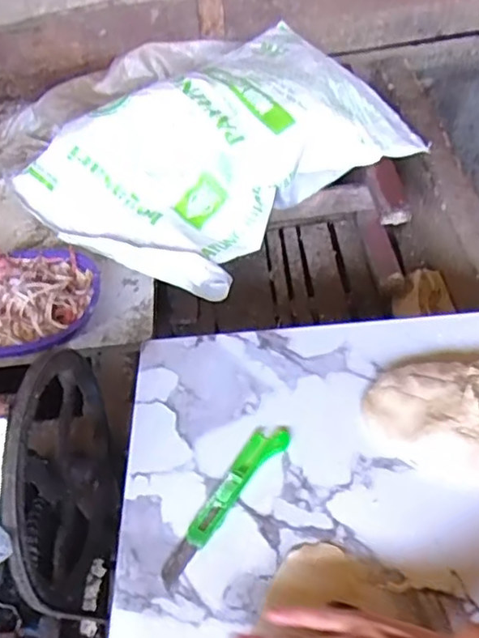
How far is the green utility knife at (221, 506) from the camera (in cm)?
60.6
